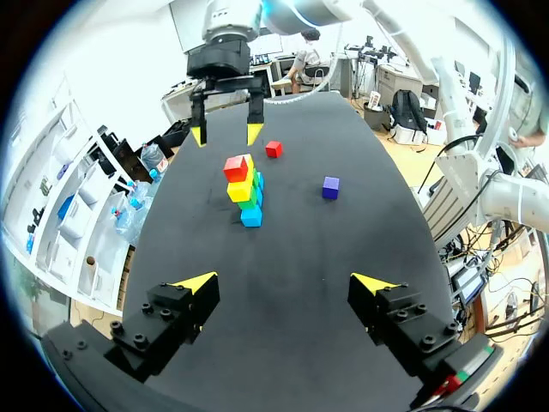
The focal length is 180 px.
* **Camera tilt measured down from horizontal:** 52 degrees
